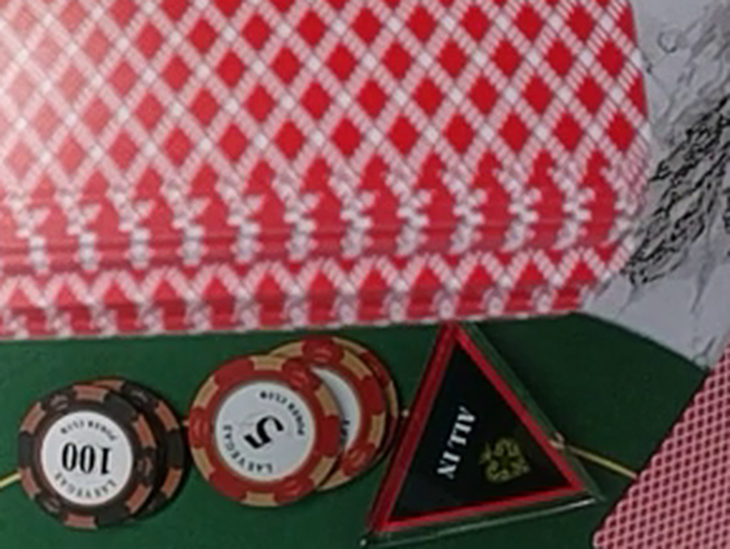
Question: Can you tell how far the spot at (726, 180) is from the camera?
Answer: 24.3 cm.

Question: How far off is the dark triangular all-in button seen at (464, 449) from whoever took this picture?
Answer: 22.6 cm.

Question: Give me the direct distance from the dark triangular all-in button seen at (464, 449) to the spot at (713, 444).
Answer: 7.8 cm.

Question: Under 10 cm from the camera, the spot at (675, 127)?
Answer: No.

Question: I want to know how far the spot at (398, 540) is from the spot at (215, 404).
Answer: 6.3 cm.

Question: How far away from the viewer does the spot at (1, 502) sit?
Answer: 21.9 cm.

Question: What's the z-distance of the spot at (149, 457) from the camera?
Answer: 21.6 cm.

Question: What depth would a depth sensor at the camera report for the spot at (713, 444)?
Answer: 23.7 cm.

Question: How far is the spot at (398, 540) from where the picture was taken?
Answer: 22.5 cm.

